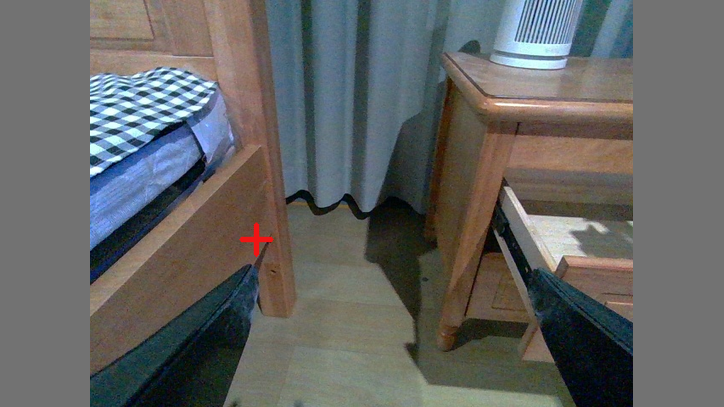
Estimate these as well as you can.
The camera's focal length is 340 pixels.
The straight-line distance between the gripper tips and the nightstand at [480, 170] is 37 cm.
